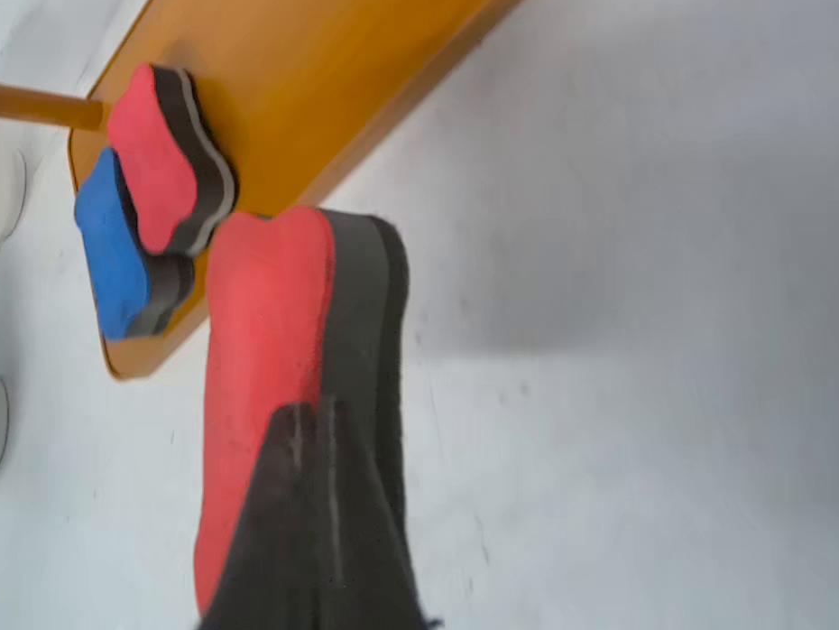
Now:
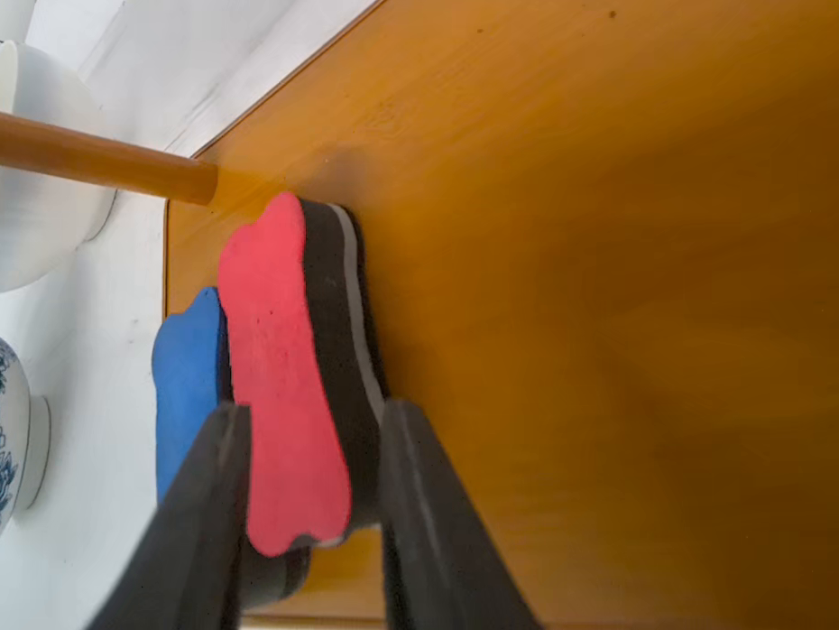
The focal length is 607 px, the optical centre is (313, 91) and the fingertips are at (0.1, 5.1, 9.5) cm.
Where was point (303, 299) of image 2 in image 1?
[160, 113]
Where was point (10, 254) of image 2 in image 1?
out of view
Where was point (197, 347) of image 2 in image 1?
[102, 186]
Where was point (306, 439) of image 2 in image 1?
[170, 177]
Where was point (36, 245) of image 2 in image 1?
out of view
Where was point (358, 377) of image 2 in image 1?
[198, 140]
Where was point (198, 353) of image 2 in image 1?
[103, 189]
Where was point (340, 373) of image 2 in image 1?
[187, 138]
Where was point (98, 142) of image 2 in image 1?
[12, 89]
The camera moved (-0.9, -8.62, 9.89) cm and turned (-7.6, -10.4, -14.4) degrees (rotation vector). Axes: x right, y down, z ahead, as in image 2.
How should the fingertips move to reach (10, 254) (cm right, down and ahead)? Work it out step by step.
Same point in image 1: out of view, so can't triangulate
Estimated depth ≈ 27.4 cm
Right of the camera ≈ -13.7 cm
Down from the camera ≈ 6.9 cm
Offset = (right, down, depth) − fingertips = (-13.7, 6.9, 27.4) − (0.1, 5.1, 9.5) = (-13.8, 1.8, 17.9) cm
Between the fingers? no
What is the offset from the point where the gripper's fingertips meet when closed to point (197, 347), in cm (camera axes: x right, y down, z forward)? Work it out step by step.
Same point in image 1: (102, 186)
Lens distortion: small
Without the rotation = (102, 186) rotated by (7.6, 10.4, 14.4) degrees = (213, 64)
Parallax in y = 64 − 347 = -283 px
Pixels from centre = 64 − 91 = -27 px
Depth = (focal length × move down − pixels from centre × move ahead) / parallax = (607 × (-8.62) − (-27) × 9.89) / (-283) = (-5232.34 − (-267.03)) / (-283) = -4965.31 / (-283) = 17.5 cm
Right of the camera ≈ -3.3 cm
Down from the camera ≈ 6.9 cm
Offset = (right, down, depth) − fingertips = (-3.3, 6.9, 17.5) − (0.1, 5.1, 9.5) = (-3.4, 1.8, 8.0) cm
Between the fingers? no
